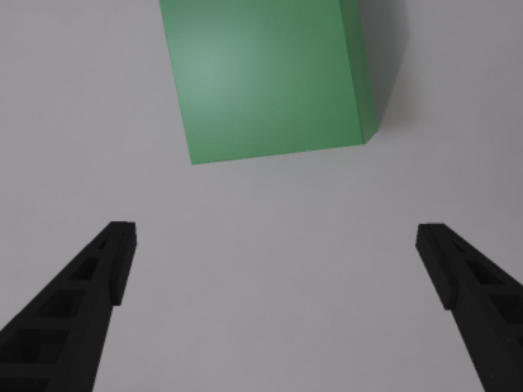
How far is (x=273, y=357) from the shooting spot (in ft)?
1.130

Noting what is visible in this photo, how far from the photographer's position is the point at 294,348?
13.31 inches

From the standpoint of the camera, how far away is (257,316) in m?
0.341

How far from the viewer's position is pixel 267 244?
1.073 ft

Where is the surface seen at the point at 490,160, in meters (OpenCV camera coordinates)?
(0.101, -0.016, 0.278)

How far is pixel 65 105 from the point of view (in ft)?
1.141

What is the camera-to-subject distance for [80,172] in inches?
14.04

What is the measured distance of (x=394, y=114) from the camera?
286mm

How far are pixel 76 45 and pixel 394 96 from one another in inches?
7.04

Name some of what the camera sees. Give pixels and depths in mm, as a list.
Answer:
- box [271,62]: 262 mm

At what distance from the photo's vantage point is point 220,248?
0.337m

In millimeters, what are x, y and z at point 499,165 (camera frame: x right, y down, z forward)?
(104, -14, 278)
